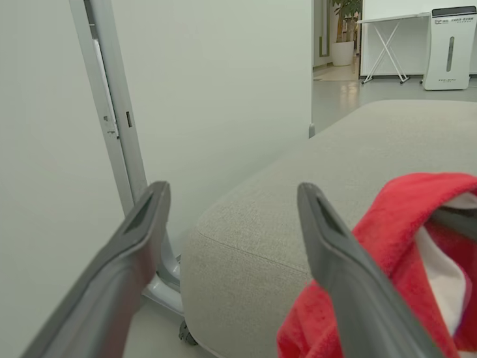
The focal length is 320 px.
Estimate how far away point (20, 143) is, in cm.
53.9
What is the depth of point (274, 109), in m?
1.188
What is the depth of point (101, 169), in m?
0.671
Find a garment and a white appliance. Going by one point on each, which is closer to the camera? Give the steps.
Garment: pixel (465, 288), depth: about 13.4 cm
White appliance: pixel (453, 19), depth: about 278.1 cm
Depths: 13.4 < 278.1
Closer: garment
